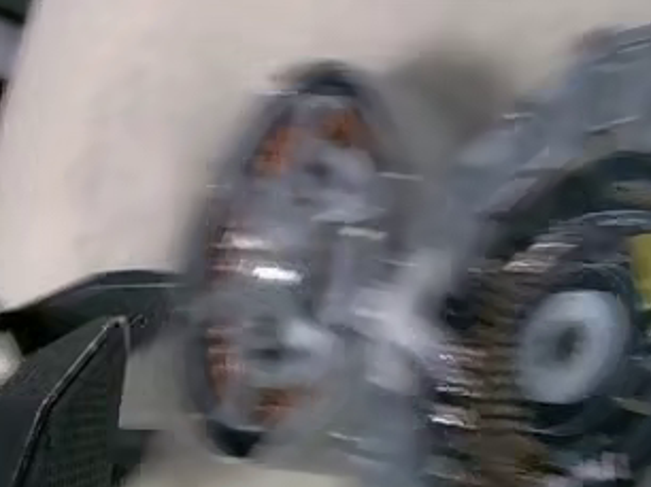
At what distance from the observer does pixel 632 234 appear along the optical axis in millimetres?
99

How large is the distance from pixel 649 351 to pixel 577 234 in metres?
0.02

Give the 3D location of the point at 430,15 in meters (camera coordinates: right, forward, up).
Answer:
(0.024, 0.191, 0.052)

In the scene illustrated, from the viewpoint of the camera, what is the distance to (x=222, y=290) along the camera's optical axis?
0.592 ft

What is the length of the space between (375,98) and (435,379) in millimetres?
58

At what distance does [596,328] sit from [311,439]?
6.4cm

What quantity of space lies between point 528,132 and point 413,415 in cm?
4.2

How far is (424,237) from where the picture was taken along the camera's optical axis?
0.427 ft

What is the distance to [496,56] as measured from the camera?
0.17 meters

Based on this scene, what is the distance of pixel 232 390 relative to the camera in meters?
0.17

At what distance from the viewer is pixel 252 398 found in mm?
165

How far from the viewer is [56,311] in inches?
9.55

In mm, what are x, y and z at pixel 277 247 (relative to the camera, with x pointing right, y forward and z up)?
(-10, 169, -1)

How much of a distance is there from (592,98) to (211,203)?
4.08 inches

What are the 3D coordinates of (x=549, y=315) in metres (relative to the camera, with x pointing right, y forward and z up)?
(0.029, 0.110, -0.009)

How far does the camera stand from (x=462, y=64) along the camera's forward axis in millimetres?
179

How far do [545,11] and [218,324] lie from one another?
91 millimetres

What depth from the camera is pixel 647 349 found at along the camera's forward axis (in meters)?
0.09
